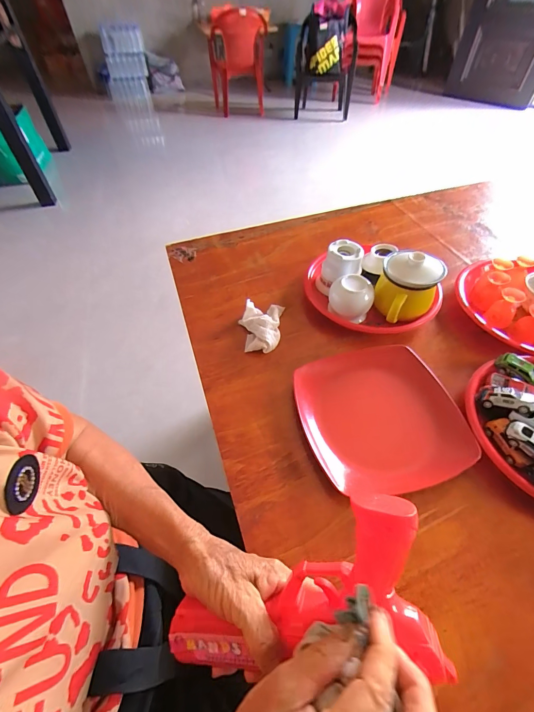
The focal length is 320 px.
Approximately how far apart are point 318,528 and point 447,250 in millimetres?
639

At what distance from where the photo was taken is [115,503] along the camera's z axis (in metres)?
0.301

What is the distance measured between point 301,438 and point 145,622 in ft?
0.855

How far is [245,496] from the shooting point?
0.393 meters

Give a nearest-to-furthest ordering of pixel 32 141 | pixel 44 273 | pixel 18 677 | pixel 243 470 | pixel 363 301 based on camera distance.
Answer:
pixel 18 677 → pixel 243 470 → pixel 363 301 → pixel 44 273 → pixel 32 141

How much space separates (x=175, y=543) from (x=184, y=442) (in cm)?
77.0

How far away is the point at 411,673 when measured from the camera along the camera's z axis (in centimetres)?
18.7

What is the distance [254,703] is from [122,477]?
0.199 meters

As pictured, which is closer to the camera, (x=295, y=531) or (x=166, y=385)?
(x=295, y=531)

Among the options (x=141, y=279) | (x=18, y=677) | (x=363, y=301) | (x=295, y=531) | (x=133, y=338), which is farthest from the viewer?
(x=141, y=279)

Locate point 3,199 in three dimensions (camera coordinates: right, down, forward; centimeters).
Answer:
(-157.4, -93.1, 192.8)

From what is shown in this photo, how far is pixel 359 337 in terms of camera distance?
542 millimetres

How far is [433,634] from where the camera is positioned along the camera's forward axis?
8.74 inches

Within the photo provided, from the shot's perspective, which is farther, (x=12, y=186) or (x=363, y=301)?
(x=12, y=186)

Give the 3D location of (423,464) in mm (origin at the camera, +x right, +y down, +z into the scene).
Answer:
(191, 132, 395)

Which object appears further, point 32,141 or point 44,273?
point 32,141

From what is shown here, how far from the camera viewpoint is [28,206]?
6.096ft

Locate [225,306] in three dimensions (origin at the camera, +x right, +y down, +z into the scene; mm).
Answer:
(-79, -92, 605)

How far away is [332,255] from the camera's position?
1.875 feet

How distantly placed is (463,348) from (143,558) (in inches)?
21.73

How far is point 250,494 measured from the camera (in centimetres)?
39.4

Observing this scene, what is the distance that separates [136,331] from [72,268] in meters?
0.799

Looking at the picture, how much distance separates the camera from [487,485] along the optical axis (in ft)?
1.296
